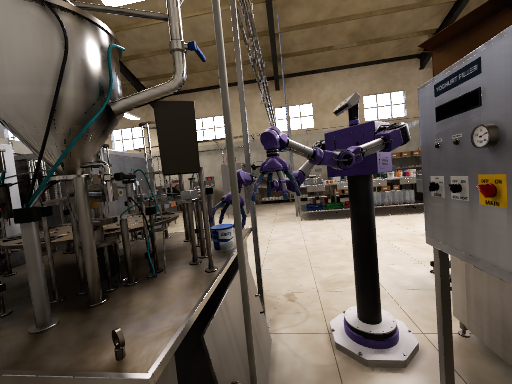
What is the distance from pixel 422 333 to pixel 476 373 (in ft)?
1.095

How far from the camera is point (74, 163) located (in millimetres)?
760

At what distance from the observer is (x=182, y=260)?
3.786ft

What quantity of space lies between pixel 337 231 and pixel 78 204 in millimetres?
4306

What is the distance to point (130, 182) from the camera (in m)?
0.913

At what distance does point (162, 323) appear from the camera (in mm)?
635

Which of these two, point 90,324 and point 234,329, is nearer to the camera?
point 90,324

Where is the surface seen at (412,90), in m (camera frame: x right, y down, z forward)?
(6.179, -4.008, 9.156)

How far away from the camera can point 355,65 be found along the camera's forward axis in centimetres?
928.7

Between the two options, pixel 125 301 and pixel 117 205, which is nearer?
pixel 125 301

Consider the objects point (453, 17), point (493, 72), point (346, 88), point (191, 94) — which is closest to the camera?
point (493, 72)

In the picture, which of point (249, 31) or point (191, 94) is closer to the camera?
point (249, 31)

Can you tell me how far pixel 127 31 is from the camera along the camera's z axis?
742.8cm

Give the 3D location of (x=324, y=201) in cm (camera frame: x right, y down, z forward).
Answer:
(194.1, 26.9, 656.9)

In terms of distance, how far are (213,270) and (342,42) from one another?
9803 millimetres

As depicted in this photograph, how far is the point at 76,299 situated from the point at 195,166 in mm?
640

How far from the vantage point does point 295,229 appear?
16.125ft

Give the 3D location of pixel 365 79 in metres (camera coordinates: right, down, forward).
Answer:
(4.418, -4.539, 9.354)

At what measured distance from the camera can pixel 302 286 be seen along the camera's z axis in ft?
7.839

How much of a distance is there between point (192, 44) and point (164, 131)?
1.016 ft

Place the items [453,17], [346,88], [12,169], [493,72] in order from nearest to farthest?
[493,72] < [12,169] < [453,17] < [346,88]

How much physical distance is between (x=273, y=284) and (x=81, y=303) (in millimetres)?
1969

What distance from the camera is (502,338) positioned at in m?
1.189
